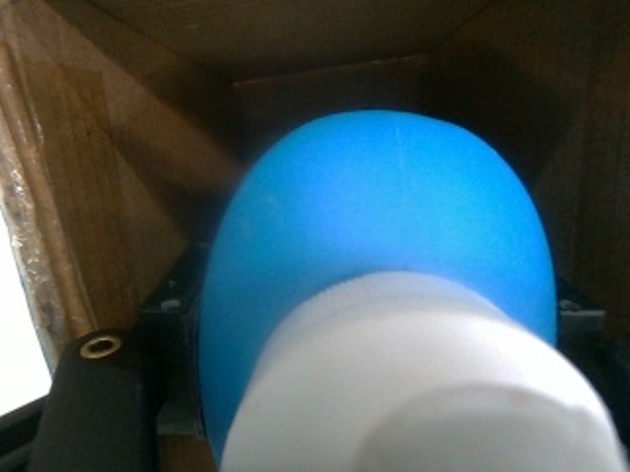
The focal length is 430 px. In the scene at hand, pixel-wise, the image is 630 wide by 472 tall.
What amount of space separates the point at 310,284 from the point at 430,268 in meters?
0.020

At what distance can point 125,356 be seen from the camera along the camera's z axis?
69mm

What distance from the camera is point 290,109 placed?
206 mm

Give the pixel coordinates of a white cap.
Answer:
(422,384)

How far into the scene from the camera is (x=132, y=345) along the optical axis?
72mm

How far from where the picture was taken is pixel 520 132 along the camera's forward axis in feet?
0.358

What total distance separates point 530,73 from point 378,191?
0.202ft

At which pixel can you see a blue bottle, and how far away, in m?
[382,244], 0.069 m

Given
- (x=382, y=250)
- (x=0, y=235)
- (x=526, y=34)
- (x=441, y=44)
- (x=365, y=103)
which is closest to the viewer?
(x=382, y=250)

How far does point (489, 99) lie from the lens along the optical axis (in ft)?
0.425

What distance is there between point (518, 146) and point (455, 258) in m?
0.056

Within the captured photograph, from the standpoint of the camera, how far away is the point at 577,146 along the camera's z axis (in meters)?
0.088

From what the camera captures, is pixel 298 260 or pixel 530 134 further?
pixel 530 134

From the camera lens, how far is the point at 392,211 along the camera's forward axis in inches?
2.75

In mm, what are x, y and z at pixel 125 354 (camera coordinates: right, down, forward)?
(-32, 20, 70)

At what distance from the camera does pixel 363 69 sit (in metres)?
0.201

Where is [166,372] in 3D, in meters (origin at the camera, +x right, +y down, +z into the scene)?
(-0.027, 0.025, 0.076)

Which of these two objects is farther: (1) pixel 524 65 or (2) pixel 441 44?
(2) pixel 441 44
